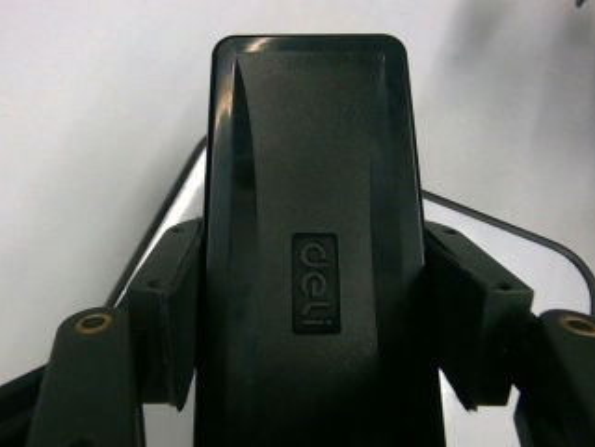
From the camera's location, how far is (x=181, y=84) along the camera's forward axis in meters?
0.181

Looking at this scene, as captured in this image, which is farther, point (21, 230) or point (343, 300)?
point (21, 230)

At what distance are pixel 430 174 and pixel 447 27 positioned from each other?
90mm

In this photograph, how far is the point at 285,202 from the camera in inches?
3.24

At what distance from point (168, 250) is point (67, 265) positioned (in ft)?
0.291

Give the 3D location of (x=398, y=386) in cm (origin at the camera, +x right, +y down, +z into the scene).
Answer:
(1.9, 3.0, 7.5)

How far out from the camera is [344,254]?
80 millimetres

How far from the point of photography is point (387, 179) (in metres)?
0.085

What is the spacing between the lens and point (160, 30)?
19.1cm

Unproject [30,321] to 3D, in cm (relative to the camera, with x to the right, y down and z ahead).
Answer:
(-9.4, 3.5, 13.6)

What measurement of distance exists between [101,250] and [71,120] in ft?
0.207

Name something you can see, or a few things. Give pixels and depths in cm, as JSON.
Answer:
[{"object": "eraser", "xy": [311, 252], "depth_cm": 8.0}]

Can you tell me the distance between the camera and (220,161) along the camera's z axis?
0.277 feet

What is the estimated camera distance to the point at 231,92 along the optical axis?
0.088m

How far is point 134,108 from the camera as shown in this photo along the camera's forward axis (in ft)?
0.568

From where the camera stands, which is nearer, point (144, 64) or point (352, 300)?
point (352, 300)

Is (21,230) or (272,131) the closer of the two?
(272,131)

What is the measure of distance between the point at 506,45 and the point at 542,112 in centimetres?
4.2
